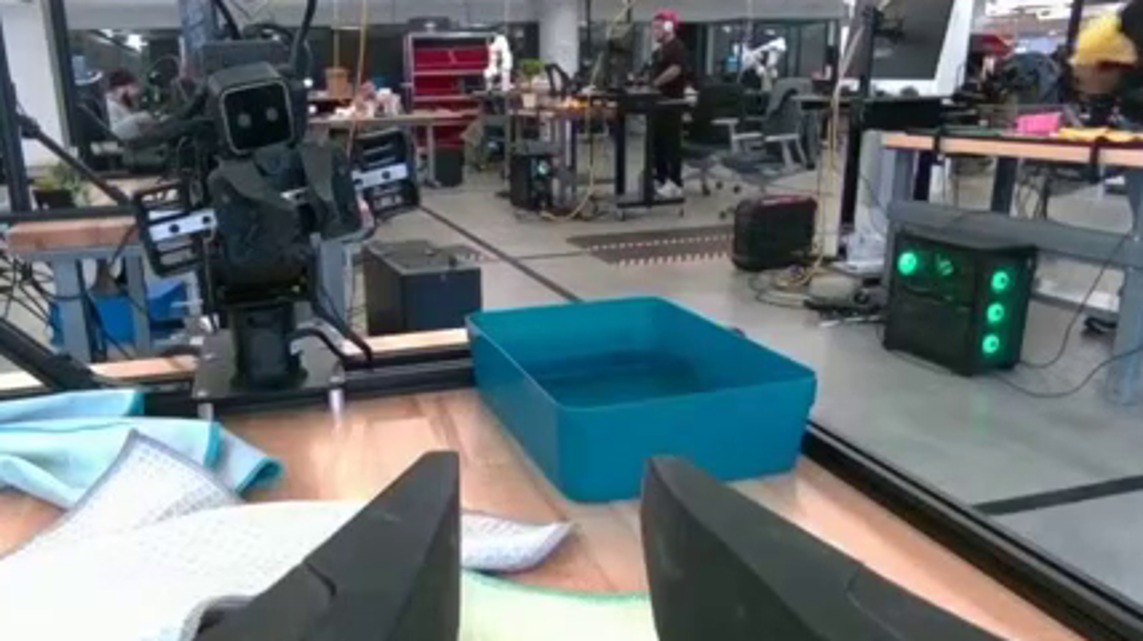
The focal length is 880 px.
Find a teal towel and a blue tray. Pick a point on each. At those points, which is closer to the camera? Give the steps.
Teal towel: pixel (38, 444), depth ≈ 61.2 cm
Blue tray: pixel (591, 412), depth ≈ 53.0 cm
Depths: 53.0 < 61.2
Answer: blue tray
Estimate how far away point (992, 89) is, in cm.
368.3
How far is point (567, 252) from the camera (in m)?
4.816
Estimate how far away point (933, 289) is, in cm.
333.6
